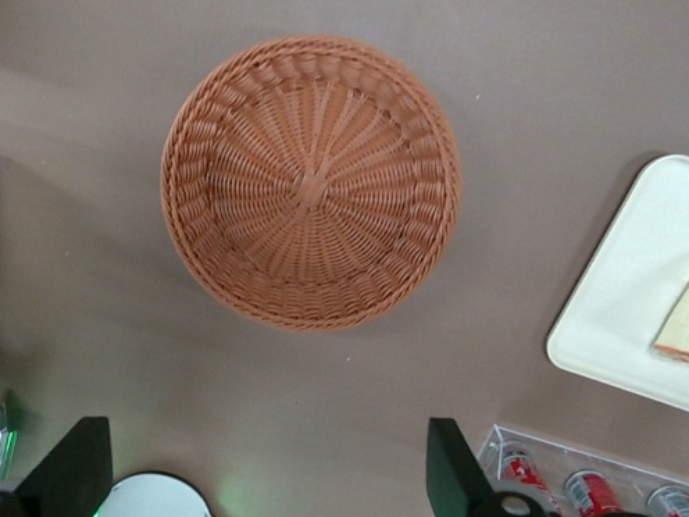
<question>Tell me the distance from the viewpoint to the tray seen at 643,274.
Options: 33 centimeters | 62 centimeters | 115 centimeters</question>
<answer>62 centimeters</answer>
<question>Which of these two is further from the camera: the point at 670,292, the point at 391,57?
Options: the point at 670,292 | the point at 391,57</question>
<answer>the point at 670,292</answer>
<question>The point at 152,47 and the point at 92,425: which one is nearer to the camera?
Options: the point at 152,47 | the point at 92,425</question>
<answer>the point at 92,425</answer>
